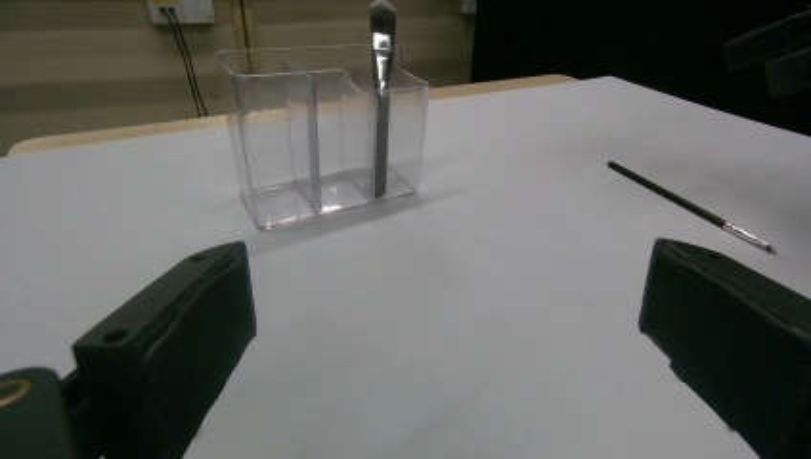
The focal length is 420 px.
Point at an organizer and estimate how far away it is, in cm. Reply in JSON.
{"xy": [303, 113], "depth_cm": 24.5}
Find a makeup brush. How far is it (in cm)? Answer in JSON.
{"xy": [381, 62], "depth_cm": 30.2}
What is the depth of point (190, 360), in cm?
6.9
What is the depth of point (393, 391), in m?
0.19
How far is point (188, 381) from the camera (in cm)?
6.9
